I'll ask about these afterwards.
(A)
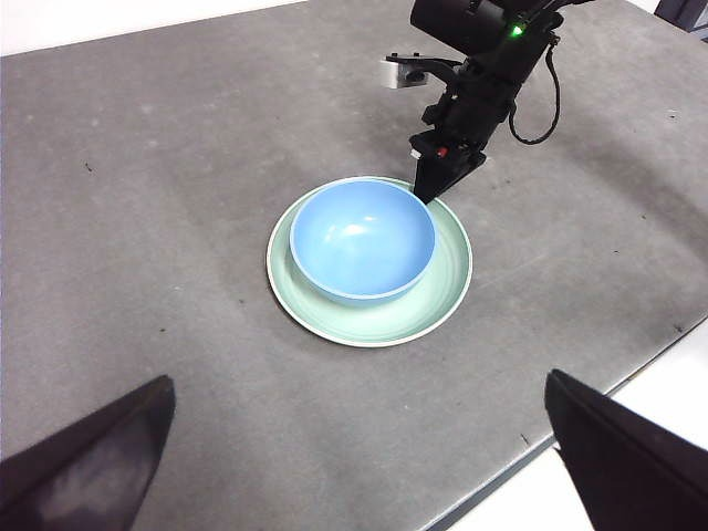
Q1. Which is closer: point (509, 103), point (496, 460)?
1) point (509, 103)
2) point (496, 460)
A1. 2) point (496, 460)

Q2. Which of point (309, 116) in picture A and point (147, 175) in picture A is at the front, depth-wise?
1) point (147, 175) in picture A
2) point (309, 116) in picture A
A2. 1) point (147, 175) in picture A

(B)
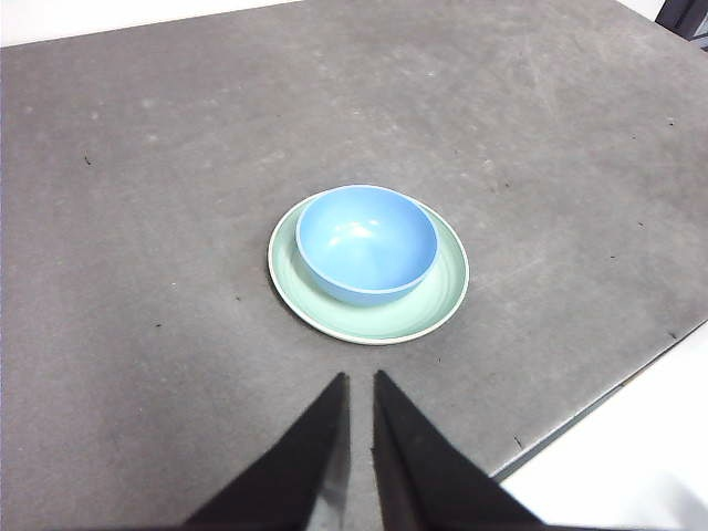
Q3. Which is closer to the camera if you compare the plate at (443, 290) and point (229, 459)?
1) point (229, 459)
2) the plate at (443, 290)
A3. 1) point (229, 459)

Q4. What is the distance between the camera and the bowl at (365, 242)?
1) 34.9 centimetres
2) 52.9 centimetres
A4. 2) 52.9 centimetres

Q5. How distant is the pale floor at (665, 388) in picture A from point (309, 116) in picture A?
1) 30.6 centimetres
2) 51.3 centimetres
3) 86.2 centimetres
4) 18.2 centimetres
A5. 2) 51.3 centimetres

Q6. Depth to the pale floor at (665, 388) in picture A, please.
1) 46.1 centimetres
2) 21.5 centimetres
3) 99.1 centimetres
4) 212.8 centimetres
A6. 1) 46.1 centimetres

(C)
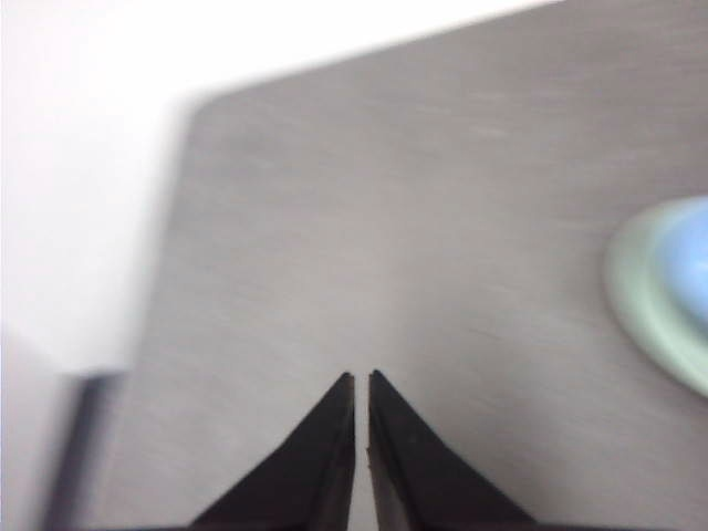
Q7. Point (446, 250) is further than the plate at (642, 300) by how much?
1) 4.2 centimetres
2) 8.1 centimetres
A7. 2) 8.1 centimetres

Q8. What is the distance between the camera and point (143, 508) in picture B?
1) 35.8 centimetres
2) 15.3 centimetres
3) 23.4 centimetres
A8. 1) 35.8 centimetres

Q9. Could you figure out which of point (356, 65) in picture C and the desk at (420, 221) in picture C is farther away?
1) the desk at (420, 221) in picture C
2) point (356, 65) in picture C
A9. 2) point (356, 65) in picture C

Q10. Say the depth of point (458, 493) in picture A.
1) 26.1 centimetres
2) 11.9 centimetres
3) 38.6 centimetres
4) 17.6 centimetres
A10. 3) 38.6 centimetres

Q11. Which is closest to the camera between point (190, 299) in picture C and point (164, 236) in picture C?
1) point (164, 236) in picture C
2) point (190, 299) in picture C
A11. 2) point (190, 299) in picture C

